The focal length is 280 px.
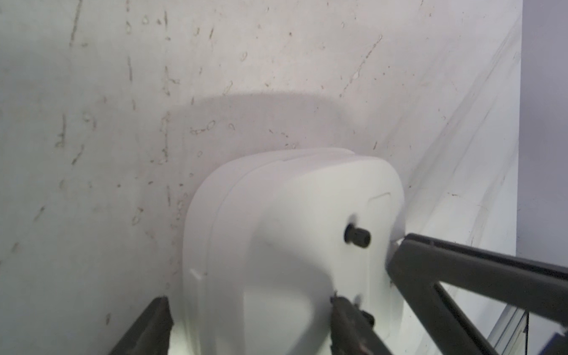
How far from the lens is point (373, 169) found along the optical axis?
114 millimetres

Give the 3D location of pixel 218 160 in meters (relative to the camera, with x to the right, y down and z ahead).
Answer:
(-0.026, -0.007, 0.110)

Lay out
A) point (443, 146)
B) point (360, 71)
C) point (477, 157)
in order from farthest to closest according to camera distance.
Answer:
point (477, 157) > point (443, 146) > point (360, 71)

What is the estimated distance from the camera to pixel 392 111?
0.193m

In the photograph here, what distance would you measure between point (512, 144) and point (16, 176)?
496 millimetres

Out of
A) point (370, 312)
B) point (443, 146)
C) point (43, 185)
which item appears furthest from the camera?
point (443, 146)

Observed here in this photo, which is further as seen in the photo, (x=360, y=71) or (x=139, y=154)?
(x=360, y=71)

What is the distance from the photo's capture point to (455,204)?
0.282 meters

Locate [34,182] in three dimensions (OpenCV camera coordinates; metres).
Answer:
(-0.069, 0.001, 0.072)

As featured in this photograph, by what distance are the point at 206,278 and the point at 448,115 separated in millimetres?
244

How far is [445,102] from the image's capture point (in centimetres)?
24.6

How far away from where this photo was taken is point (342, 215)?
10.4 cm

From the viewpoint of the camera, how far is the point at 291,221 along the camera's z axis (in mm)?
89

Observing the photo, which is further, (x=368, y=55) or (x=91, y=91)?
(x=368, y=55)

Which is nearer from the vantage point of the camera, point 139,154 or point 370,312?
point 139,154

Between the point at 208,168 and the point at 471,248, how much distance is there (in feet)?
0.354

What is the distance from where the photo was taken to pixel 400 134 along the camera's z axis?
20.3 centimetres

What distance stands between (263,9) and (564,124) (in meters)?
0.500

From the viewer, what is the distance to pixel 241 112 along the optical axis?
0.373 ft

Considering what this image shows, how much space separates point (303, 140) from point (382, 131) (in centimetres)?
7.2

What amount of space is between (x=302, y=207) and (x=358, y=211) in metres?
0.030

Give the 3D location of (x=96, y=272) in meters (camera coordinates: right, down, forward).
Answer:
(-0.059, 0.028, 0.086)

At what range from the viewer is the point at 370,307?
122 millimetres
